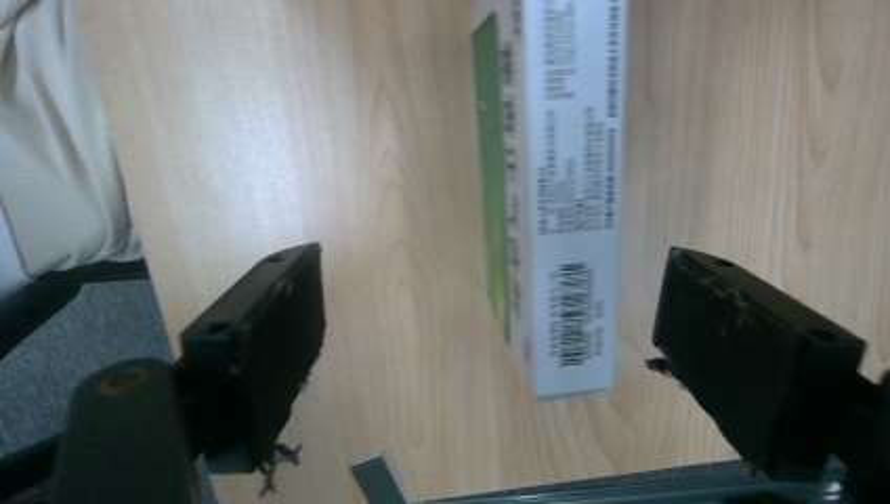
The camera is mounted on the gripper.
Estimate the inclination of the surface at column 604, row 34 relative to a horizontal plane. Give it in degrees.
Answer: 1°
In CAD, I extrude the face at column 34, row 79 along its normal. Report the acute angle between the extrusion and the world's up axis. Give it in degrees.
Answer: 15°
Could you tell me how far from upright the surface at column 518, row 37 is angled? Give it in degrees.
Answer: 3°
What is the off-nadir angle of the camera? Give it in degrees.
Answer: 18°
